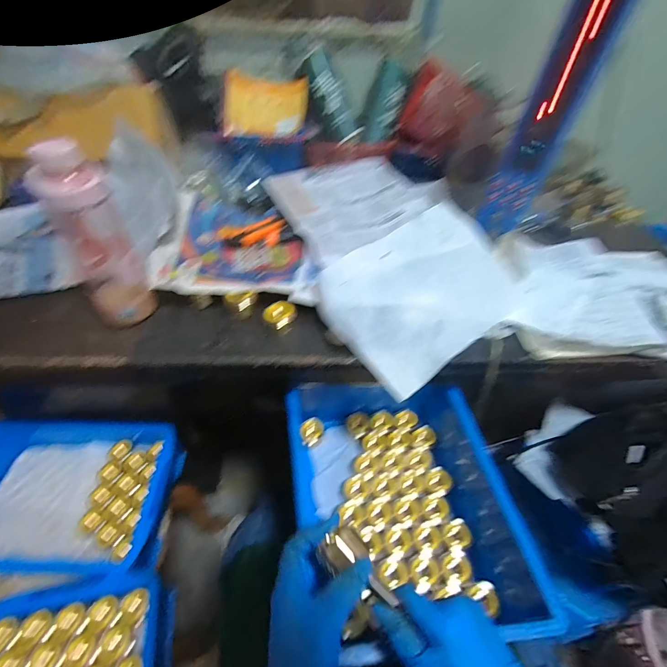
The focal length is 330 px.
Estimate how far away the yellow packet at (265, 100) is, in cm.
68.4
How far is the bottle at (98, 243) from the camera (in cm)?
40.7
